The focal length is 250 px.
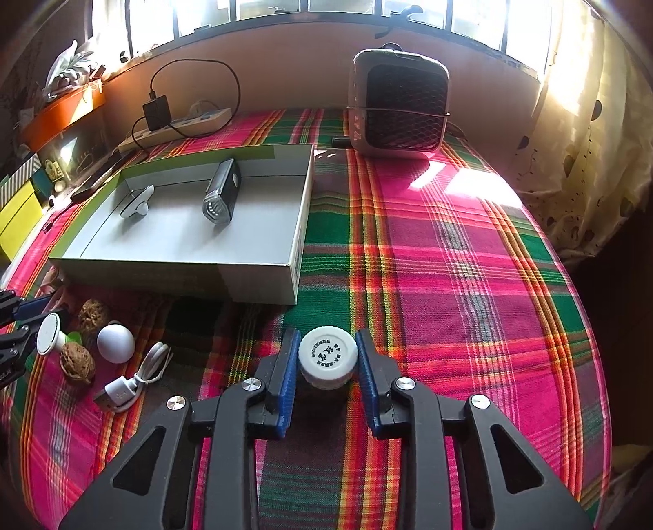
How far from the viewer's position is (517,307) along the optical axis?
139 millimetres

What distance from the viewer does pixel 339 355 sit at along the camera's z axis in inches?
4.14

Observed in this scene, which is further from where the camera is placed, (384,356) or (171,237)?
(171,237)

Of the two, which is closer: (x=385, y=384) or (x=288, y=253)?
(x=385, y=384)

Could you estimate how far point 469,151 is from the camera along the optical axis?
0.327 metres

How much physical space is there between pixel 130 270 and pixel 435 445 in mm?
172

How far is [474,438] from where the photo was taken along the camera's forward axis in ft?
0.167

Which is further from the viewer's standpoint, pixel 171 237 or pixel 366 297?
pixel 171 237

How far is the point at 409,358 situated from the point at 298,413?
0.064 metres

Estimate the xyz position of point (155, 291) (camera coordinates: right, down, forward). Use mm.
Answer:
(-113, 12, 140)

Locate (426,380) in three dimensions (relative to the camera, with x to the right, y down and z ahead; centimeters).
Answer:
(5.2, 5.5, 11.4)

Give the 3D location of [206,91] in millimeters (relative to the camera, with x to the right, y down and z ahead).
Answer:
(-249, -384, 385)

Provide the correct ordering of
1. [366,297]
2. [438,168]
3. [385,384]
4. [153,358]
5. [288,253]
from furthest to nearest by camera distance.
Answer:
1. [438,168]
2. [288,253]
3. [366,297]
4. [153,358]
5. [385,384]

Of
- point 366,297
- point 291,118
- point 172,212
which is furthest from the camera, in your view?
point 291,118

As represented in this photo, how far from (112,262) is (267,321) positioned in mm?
110

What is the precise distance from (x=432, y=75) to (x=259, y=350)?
0.295 metres

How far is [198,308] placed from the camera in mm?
140

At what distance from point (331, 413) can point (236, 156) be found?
0.227m

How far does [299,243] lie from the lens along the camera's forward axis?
0.145 m

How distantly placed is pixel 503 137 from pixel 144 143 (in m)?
0.778

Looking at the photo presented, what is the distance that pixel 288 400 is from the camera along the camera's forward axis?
79 mm

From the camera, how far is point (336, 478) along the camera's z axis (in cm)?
8.5

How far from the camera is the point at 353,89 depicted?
21.3cm
